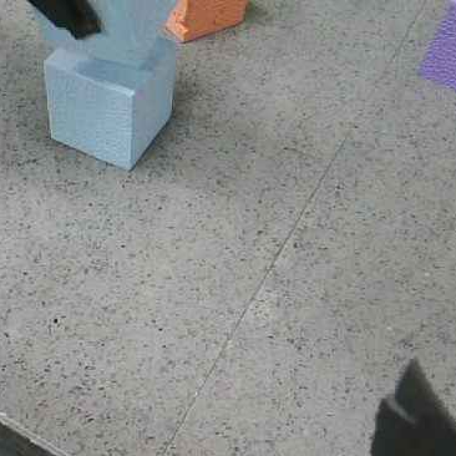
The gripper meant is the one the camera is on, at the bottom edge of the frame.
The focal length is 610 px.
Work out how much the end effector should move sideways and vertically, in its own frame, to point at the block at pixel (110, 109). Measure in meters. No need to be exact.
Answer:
It's 0.03 m left and 0.04 m up.
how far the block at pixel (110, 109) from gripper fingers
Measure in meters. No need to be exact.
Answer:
I'd put it at 0.28 m.
